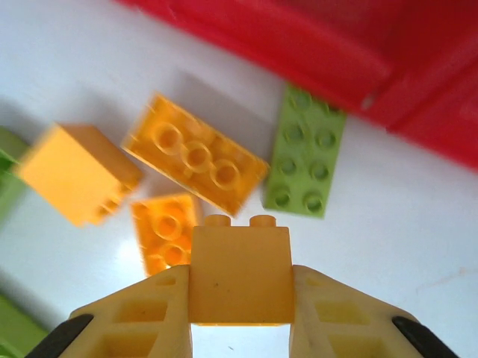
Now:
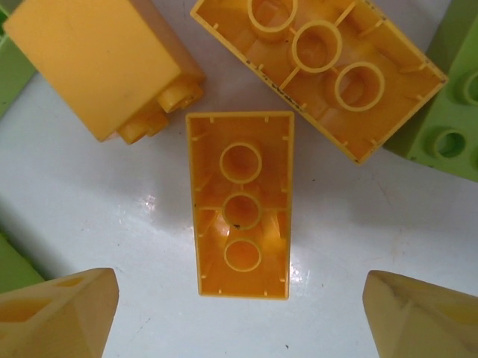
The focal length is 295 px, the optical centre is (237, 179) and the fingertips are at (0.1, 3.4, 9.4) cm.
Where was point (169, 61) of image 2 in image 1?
[113, 178]
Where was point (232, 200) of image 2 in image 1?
[167, 250]
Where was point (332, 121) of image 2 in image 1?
[214, 194]
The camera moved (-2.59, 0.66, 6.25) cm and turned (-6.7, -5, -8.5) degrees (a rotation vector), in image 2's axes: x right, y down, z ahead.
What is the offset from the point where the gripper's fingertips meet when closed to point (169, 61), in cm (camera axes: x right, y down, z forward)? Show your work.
Match in image 1: (113, 178)
Lens distortion: small
Corrected for the turn = (113, 178) rotated by (6.7, 5, 8.5) degrees = (145, 128)
Shift in y = 128 - 61 = 67 px
Pixels from centre = 128 - 179 = -51 px
Depth = (focal length * move down - pixels from centre * move ahead) / shift = (295 * 0.66 - (-51) * 6.25) / 67 = (194.7 - (-318.75)) / 67 = 513.45 / 67 = 7.7 cm
Right of the camera = (x - centre x) * depth / focal length = (169 - 237) * 7.7 / 295 = -1.8 cm
Down from the camera = (y - centre y) * depth / focal length = (61 - 179) * 7.7 / 295 = -3.1 cm
From the fingertips = (right, down, depth) - fingertips = (-1.8, -3.1, 7.7) - (0.1, 3.4, 9.4) = (-1.9, -6.5, -1.7) cm
If I closed now, would that point be between the fingertips? no
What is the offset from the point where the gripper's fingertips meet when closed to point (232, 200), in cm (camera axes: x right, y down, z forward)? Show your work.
Match in image 1: (167, 250)
Lens distortion: small
Corrected for the turn = (167, 250) rotated by (6.7, 5, 8.5) degrees = (188, 205)
Shift in x = 188 - 232 = -44 px
Pixels from centre = 188 - 237 = -49 px
Depth = (focal length * move right - pixels from centre * move ahead) / shift = (295 * (-2.59) - (-49) * 6.25) / (-44) = (-764.05 - (-306.25)) / (-44) = -457.8 / (-44) = 10.4 cm
Right of the camera = (x - centre x) * depth / focal length = (232 - 237) * 10.4 / 295 = -0.2 cm
Down from the camera = (y - centre y) * depth / focal length = (200 - 179) * 10.4 / 295 = 0.7 cm
From the fingertips = (right, down, depth) - fingertips = (-0.2, 0.7, 10.4) - (0.1, 3.4, 9.4) = (-0.3, -2.7, 1.0) cm
If I closed now, would that point be between the fingertips? no
